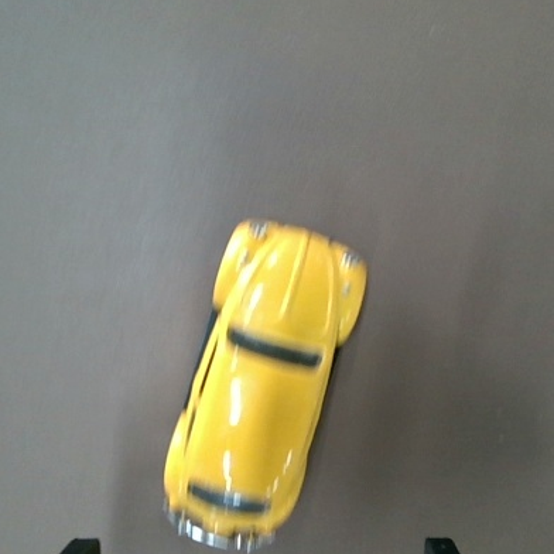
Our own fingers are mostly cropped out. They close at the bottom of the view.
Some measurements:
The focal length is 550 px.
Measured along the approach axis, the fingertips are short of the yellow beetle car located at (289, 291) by 12 mm.
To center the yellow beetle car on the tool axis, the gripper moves 7 mm to the right and 77 mm up.
